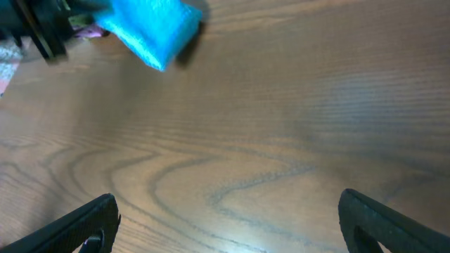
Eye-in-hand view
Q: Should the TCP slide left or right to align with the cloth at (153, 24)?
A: Left.
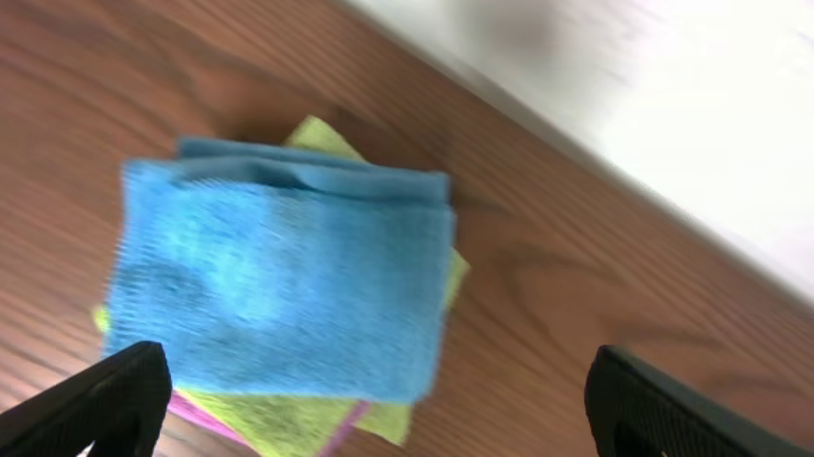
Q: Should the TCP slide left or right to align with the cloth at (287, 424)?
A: Left.
